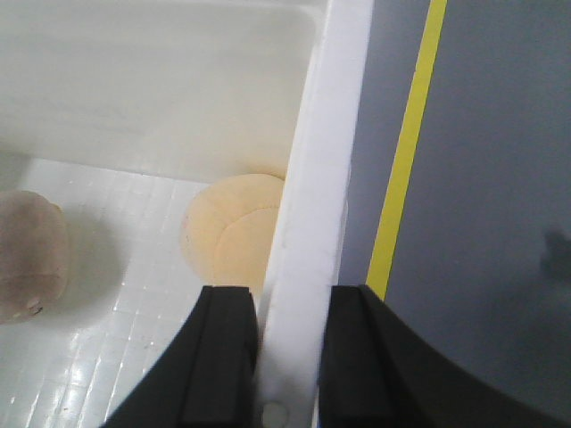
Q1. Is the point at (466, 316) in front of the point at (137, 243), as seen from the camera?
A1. Nope.

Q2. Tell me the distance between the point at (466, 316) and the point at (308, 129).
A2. Approximately 1016 mm.

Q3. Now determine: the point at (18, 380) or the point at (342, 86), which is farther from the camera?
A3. The point at (18, 380).

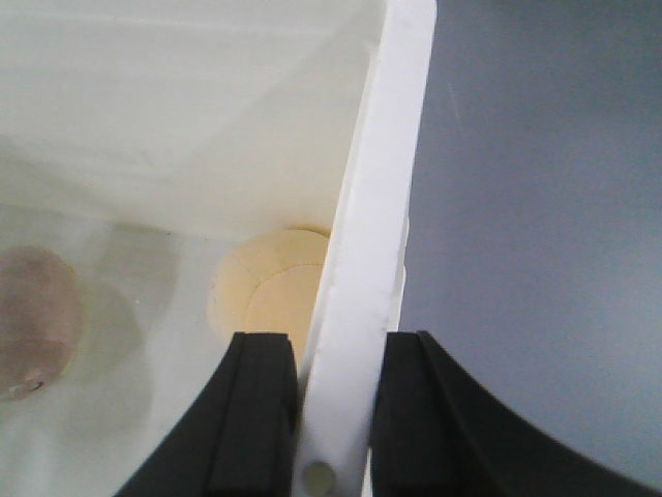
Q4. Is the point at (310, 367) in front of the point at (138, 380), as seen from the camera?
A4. Yep.

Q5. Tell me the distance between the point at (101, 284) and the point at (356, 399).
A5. Approximately 323 mm.

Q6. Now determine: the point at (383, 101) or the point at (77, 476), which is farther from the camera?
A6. The point at (77, 476).

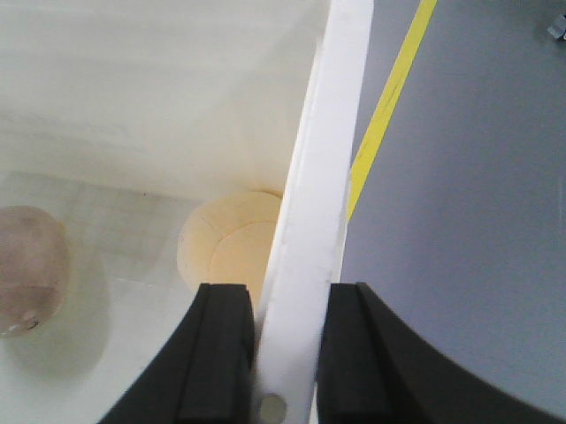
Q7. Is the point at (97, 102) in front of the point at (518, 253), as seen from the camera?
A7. Yep.

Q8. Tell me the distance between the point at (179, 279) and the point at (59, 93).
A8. Approximately 166 mm.

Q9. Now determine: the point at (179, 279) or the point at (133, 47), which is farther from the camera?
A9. The point at (179, 279).

